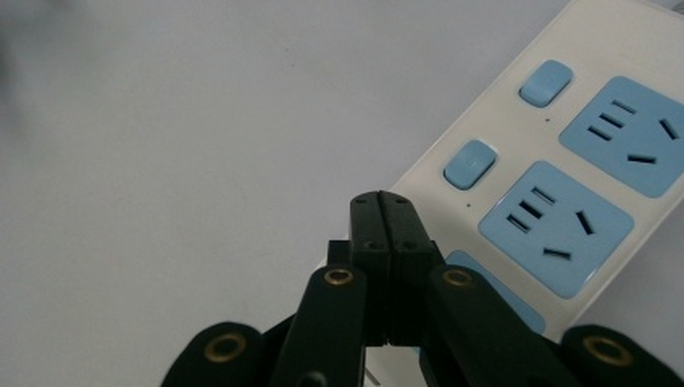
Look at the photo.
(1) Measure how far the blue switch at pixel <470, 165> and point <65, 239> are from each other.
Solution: 21.6 centimetres
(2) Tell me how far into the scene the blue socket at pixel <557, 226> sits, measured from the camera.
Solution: 11.0 centimetres
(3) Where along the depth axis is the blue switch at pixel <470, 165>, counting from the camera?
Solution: 12.1 centimetres
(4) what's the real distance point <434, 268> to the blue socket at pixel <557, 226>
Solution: 6.1 centimetres
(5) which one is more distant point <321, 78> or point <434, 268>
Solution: point <321, 78>
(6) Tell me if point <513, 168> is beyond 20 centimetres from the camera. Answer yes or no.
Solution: no
